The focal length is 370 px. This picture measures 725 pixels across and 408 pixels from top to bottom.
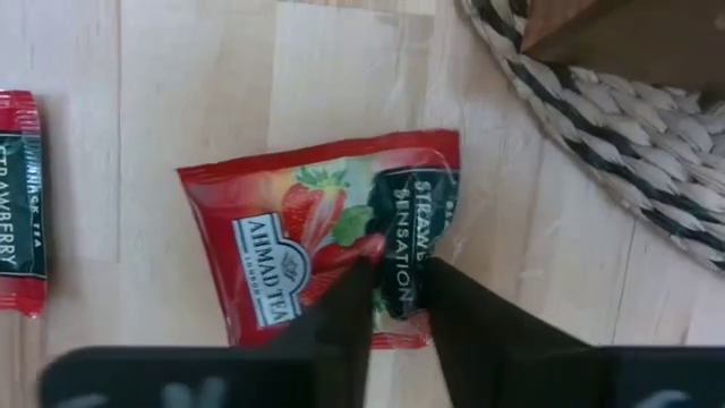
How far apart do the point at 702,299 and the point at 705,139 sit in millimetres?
45

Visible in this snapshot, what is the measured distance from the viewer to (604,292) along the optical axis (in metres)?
0.10

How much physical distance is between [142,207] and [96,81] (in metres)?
0.04

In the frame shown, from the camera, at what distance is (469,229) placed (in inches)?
3.99

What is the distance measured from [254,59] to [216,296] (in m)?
0.07

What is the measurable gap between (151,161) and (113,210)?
18 mm

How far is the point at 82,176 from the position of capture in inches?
4.02

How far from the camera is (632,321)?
0.342 feet

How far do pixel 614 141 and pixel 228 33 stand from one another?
104 mm

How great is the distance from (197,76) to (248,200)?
3.6 centimetres

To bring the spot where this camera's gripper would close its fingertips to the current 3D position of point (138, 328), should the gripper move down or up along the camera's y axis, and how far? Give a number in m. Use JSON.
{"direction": "down", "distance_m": 0.018}

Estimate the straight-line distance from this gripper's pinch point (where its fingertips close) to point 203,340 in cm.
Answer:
6.2

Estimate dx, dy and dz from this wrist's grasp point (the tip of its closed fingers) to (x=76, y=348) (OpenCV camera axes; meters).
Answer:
(-0.098, 0.025, 0.001)

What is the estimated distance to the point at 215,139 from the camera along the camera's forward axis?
0.326 ft

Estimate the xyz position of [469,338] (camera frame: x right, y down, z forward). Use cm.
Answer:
(2.1, 2.6, 7.2)

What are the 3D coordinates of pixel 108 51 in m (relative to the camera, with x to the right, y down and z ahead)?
(-0.067, -0.041, 0.096)

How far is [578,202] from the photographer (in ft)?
0.32

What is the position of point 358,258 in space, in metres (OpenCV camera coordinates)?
(-0.001, 0.013, 0.094)

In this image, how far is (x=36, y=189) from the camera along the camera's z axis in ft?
0.33

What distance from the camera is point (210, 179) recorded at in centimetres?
9.2

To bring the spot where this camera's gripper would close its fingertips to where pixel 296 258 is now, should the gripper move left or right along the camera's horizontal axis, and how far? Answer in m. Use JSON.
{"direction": "left", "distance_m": 0.028}

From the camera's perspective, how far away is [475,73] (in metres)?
0.09
